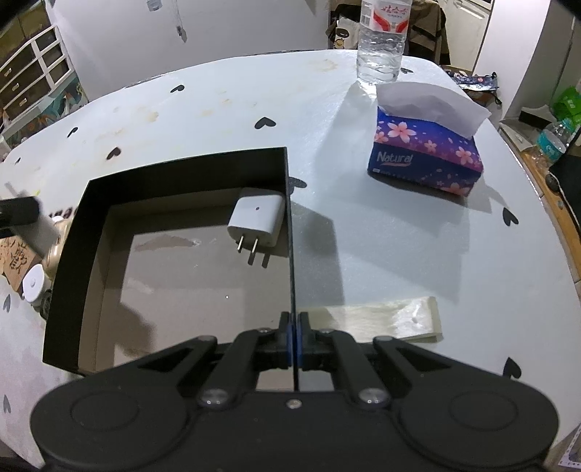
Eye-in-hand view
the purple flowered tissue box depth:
22 centimetres.
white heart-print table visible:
1.
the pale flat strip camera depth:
20 centimetres.
